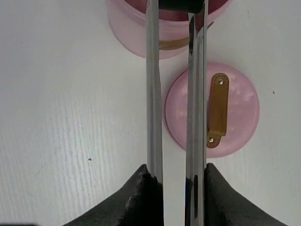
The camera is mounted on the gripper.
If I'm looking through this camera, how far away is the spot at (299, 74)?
36.9 cm.
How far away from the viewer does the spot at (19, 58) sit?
35.3 cm.
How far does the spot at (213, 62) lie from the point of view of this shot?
35.3 cm.
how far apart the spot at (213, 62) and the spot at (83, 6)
15.5 cm.
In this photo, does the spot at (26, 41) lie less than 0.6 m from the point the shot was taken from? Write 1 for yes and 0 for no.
1
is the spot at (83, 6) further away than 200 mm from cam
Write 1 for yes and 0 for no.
1
